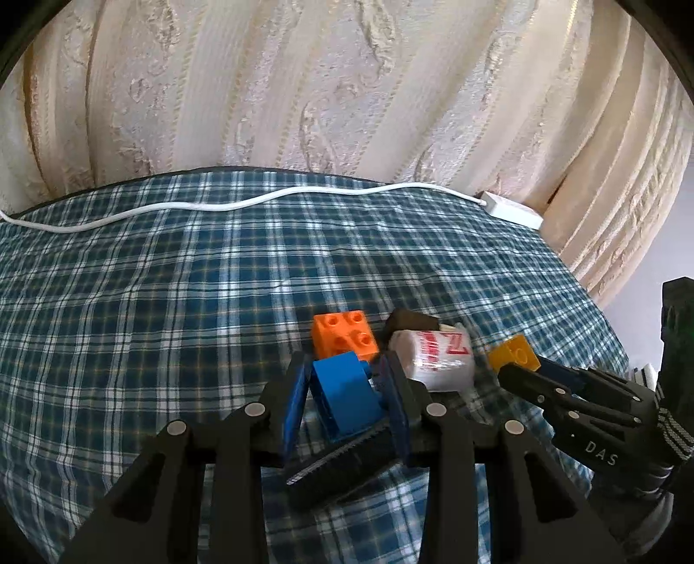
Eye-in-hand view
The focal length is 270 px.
Between the point at 447,302 and the cream curtain near 347,87, the distance is 254 mm.
Of the two, the cream curtain near 347,87 and the blue brick near 343,397, the farther is the cream curtain.
From the camera's viewpoint, the farther of the point at 420,256 and the point at 509,196 is the point at 509,196.
The 3D distance between the point at 270,326 and the blue brick near 343,397 comes to 84 mm.
